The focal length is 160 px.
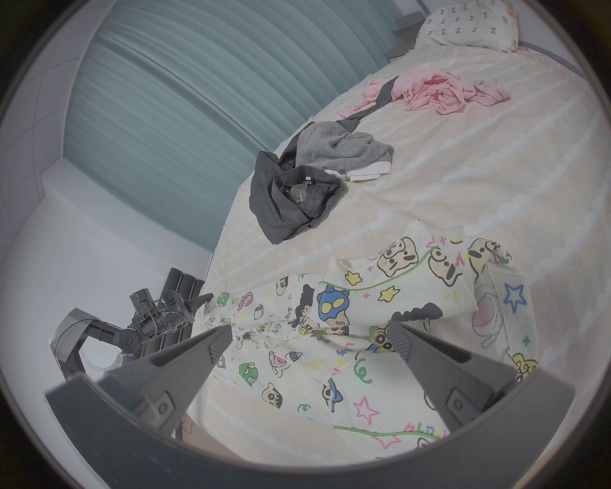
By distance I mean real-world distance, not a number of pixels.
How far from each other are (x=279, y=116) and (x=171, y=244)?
6.450 ft

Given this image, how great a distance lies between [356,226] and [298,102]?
135.4 centimetres

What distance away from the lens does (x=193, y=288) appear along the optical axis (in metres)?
1.796

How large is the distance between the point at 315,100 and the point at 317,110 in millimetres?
82

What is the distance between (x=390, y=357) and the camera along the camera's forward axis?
0.348 feet

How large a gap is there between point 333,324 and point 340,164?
10.76 inches

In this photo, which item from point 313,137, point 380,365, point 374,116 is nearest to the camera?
point 380,365

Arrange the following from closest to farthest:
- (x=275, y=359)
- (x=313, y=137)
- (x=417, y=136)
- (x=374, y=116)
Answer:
(x=275, y=359) → (x=417, y=136) → (x=313, y=137) → (x=374, y=116)

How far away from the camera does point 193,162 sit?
1.306m

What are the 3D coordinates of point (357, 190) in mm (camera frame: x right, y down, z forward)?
(98, -101, 290)

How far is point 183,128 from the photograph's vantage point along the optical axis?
103.8 centimetres

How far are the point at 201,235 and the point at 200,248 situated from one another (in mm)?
232

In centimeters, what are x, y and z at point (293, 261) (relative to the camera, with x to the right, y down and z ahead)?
(-2.3, 3.3, 32.5)

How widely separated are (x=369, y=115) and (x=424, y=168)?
353 millimetres

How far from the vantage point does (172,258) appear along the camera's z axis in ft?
5.707

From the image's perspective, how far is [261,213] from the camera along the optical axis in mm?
376

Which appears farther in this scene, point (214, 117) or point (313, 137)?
point (214, 117)

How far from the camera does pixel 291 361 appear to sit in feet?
0.640

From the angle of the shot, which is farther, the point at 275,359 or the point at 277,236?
the point at 277,236

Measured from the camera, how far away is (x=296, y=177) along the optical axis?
0.332 metres

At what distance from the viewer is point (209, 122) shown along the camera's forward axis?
1059mm

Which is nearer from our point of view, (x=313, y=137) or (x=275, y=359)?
(x=275, y=359)

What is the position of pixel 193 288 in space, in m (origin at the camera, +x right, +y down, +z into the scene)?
(-1.411, 0.546, 1.805)
